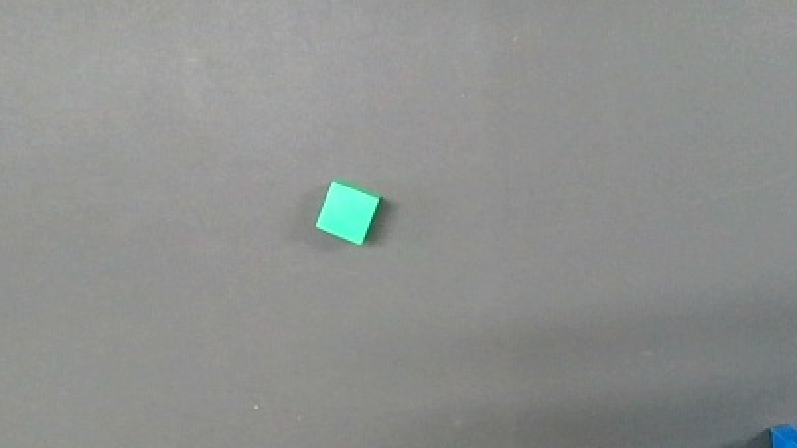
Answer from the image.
Operator: How wide is the green cube from the gripper's point of view (inches)?
Robot: 1.4
Operator: From this vantage point, how far off is the green cube (inches)?
Robot: 21.3
